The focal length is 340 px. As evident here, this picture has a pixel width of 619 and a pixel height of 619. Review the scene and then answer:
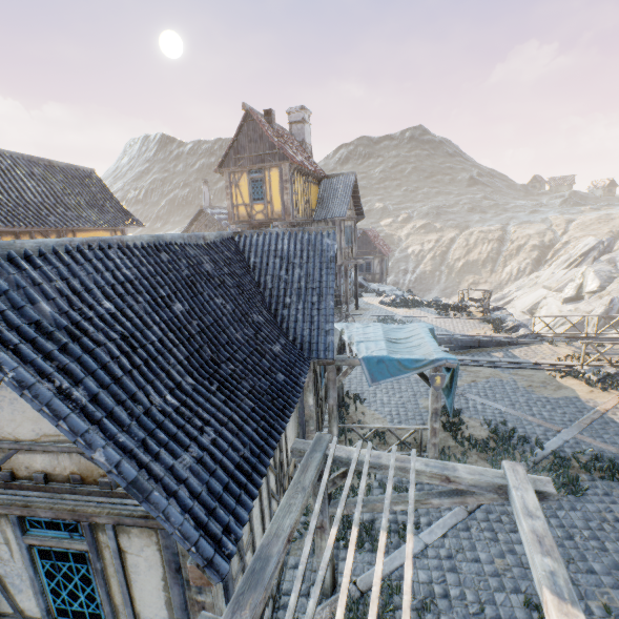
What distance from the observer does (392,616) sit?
18.5 feet

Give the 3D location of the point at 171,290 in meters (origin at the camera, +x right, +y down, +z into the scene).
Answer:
(-2.32, -0.32, 5.65)

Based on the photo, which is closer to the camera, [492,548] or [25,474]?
[25,474]

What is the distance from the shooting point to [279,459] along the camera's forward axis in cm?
697

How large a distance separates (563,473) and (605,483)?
97cm

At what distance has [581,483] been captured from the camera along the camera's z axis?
326 inches

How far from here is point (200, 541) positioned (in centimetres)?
299

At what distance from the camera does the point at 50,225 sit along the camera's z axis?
12.4 metres

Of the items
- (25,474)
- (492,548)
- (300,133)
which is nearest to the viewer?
(25,474)

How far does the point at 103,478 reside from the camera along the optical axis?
396 cm

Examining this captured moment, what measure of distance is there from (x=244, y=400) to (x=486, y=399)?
10.7 meters

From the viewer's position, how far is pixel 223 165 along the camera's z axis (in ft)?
64.7

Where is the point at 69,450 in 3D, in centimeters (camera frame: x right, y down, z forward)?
(-283, 166, 392)

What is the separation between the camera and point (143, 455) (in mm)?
3182

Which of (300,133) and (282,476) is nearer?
(282,476)

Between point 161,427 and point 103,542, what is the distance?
176 cm

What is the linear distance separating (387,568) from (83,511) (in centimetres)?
553

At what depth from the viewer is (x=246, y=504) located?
368 cm

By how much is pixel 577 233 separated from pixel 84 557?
77898 millimetres

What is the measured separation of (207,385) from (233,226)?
16732mm

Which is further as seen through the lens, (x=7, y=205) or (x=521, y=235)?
(x=521, y=235)

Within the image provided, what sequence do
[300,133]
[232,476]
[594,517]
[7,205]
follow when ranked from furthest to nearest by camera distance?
[300,133] > [7,205] > [594,517] > [232,476]

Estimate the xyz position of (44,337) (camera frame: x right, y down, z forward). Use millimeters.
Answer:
(-2631, 282, 3312)
